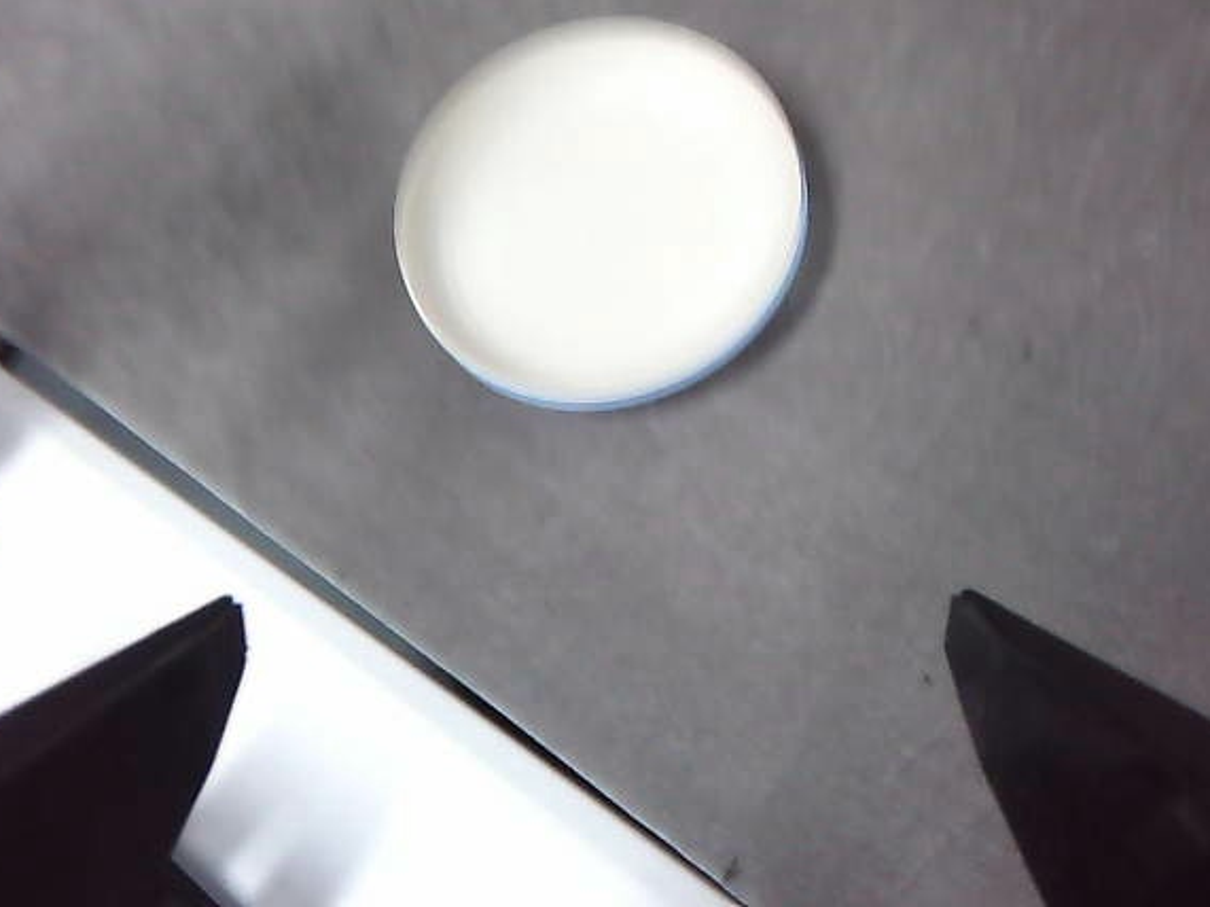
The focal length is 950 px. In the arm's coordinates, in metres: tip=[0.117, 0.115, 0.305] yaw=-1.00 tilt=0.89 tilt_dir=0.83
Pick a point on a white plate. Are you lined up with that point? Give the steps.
White plate: pixel (600, 206)
Where the gripper would land if lowered vertically: (814, 805)
Offset right in the image ≈ -0.078 m
Offset up in the image ≈ 0.284 m
Image right, in the arm's axes = (cos(yaw), sin(yaw)) = (cos(-1.00), sin(-1.00)) = (0.540, -0.841)
Image up, in the arm's axes = (-sin(yaw), cos(yaw)) = (0.841, 0.540)
Move = offset right × image right + offset up × image up = -0.078 × (0.540, -0.841) + 0.284 × (0.841, 0.540) = (0.197, 0.219) m
New position = tip + move = (0.117, 0.115) + (0.197, 0.219) = (0.314, 0.334) m
Length of the move = √(0.197² + 0.219²) = 0.295 m
Lined up (within 0.02 m)? 0.295 ≥ 0.02, so no
